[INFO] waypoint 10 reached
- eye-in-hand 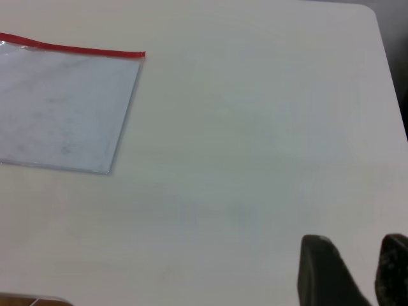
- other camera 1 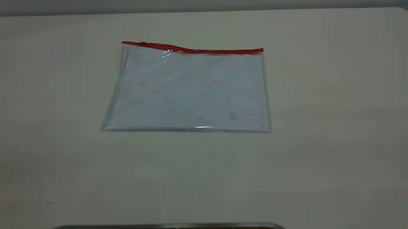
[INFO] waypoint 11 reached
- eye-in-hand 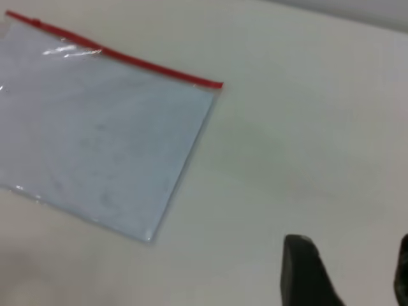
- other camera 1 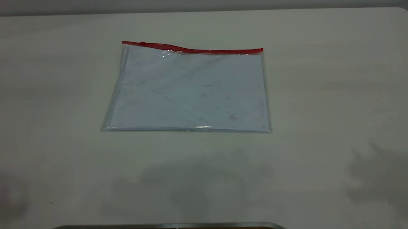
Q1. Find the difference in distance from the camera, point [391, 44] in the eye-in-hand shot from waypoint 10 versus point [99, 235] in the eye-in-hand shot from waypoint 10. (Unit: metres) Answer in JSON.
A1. {"estimate_m": 0.518}

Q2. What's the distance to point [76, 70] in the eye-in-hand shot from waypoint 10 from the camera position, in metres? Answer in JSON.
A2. {"estimate_m": 0.630}

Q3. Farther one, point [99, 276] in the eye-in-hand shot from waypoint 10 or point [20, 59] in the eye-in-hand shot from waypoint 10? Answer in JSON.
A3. {"estimate": "point [20, 59] in the eye-in-hand shot from waypoint 10"}

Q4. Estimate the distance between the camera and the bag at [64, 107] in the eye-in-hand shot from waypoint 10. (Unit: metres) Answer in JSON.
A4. {"estimate_m": 0.588}

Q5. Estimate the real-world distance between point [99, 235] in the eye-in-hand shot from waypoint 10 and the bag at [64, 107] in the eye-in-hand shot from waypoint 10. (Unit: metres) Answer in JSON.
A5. {"estimate_m": 0.216}

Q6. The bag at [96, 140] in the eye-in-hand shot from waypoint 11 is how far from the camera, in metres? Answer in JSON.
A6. {"estimate_m": 0.493}

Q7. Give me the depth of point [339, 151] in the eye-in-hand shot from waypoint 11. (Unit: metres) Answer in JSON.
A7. {"estimate_m": 0.486}

